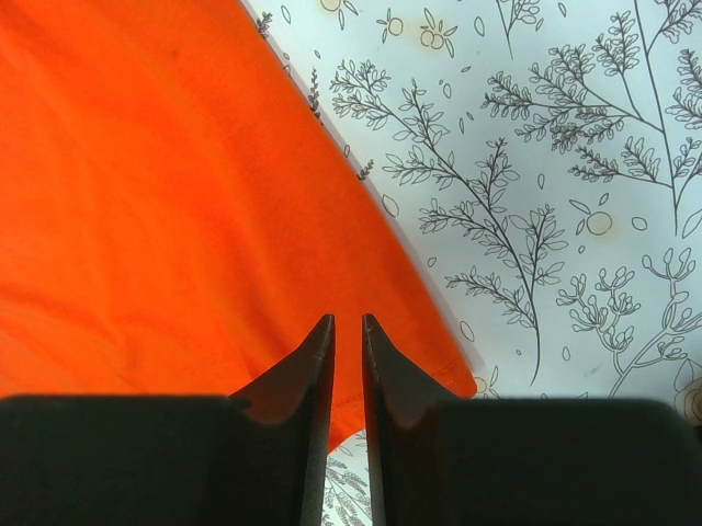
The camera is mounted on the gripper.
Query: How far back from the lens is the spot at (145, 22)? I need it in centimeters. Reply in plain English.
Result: I'd say 18.2 cm.
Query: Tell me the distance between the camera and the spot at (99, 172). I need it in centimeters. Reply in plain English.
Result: I'd say 21.8 cm.
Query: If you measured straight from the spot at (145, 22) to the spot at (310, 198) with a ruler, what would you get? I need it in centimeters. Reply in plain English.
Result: Looks like 10.3 cm.
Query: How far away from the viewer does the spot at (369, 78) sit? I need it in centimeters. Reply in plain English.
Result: Approximately 17.0 cm.
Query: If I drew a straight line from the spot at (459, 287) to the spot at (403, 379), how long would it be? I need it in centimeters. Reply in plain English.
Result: Close to 10.9 cm.
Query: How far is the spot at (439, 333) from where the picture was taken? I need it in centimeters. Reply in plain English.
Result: I'd estimate 19.8 cm.
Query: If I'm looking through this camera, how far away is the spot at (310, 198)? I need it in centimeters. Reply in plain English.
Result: Maybe 19.1 cm.
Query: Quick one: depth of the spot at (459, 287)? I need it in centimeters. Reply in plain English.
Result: The camera is 19.0 cm from the spot at (459, 287).
